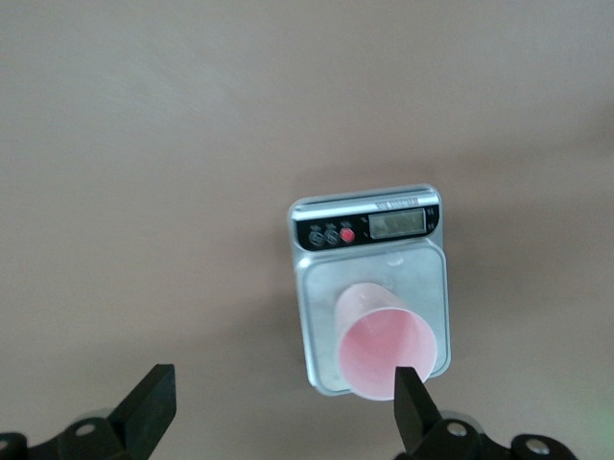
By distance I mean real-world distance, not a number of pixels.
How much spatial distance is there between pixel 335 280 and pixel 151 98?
227mm

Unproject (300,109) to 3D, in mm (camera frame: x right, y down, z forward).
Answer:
(-8, -112, 334)

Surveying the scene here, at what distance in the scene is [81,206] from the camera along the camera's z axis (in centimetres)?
33.5

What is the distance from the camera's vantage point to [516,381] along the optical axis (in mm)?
434

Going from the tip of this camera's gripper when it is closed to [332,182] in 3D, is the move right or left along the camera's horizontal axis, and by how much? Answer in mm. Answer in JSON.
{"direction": "right", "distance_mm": 32}

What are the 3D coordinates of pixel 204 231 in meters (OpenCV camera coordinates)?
(-0.100, -0.003, 0.353)

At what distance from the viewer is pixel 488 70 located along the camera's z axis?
341mm

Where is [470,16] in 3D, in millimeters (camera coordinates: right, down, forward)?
(143, -194, 328)

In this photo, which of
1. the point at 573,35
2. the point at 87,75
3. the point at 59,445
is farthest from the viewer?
the point at 573,35

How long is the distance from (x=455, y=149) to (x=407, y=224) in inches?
4.02

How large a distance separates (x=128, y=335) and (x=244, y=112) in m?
0.248

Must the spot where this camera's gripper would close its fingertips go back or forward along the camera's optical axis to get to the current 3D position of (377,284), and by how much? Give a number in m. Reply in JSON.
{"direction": "forward", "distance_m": 0.173}

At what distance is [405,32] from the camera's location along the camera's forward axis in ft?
1.069

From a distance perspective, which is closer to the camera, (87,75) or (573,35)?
(87,75)

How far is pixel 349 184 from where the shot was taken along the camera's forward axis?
0.355 m

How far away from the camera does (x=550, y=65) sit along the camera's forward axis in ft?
1.135

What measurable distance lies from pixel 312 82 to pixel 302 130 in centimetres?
4.2

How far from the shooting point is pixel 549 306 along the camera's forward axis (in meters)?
0.413

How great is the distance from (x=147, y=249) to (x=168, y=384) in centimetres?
23.3

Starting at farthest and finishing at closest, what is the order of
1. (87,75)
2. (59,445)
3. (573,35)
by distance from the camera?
1. (573,35)
2. (87,75)
3. (59,445)

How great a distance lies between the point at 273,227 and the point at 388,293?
0.123m

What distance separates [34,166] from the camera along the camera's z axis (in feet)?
1.059

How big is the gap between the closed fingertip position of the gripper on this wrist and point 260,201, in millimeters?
212

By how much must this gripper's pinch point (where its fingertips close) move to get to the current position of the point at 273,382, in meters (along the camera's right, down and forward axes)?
(-0.029, 0.099, 0.238)

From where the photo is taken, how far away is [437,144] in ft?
1.162

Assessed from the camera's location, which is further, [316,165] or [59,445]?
[316,165]
